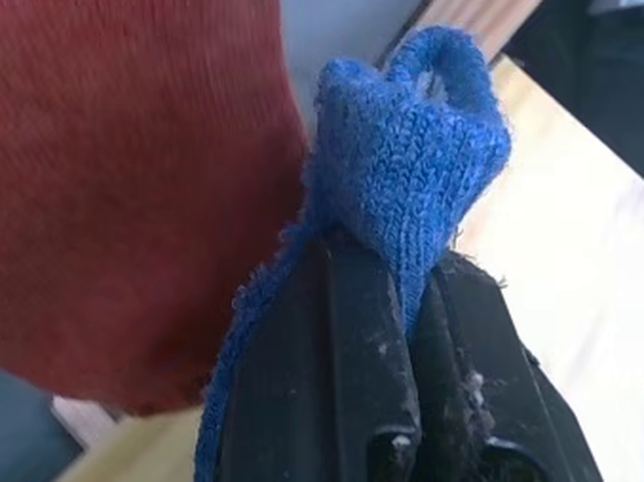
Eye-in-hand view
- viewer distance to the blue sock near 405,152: 7.5 cm
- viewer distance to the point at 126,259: 10.8 cm
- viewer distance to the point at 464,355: 6.9 cm
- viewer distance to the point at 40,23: 8.7 cm
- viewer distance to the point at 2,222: 9.7 cm
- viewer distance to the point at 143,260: 11.0 cm
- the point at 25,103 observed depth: 9.1 cm
